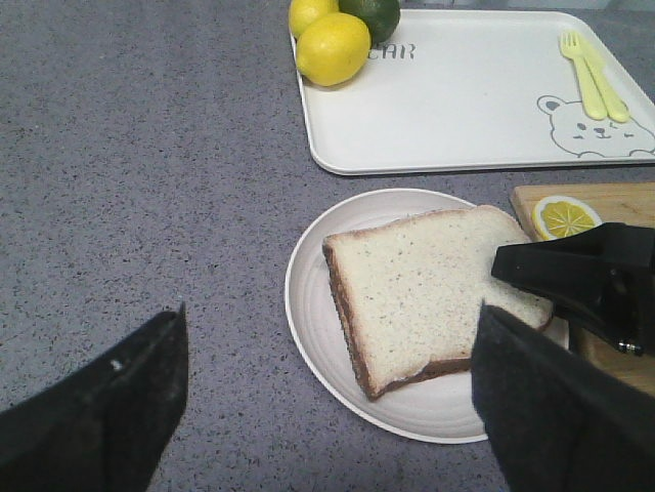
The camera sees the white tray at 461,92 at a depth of 0.542 m.
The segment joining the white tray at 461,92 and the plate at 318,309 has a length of 0.308 m.
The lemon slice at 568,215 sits 0.420 m from the camera.
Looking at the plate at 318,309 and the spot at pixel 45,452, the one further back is the plate at 318,309.
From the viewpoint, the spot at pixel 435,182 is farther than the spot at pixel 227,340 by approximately 0.111 m.
